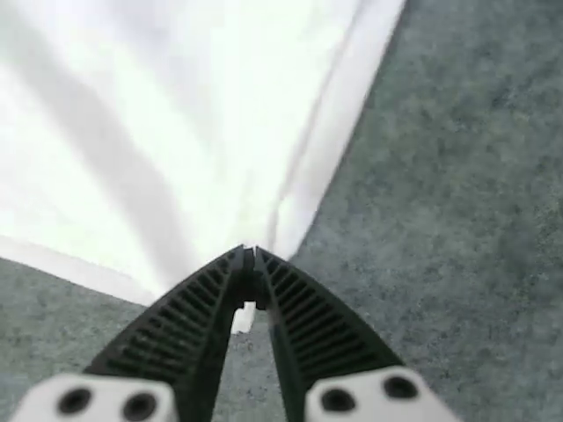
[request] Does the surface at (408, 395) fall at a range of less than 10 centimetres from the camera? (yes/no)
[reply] yes
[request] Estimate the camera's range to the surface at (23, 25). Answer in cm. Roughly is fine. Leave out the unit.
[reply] 12
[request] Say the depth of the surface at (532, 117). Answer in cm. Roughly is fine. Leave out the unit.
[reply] 14
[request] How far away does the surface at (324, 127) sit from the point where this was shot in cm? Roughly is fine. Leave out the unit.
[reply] 14
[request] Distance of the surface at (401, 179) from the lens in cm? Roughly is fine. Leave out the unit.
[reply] 14
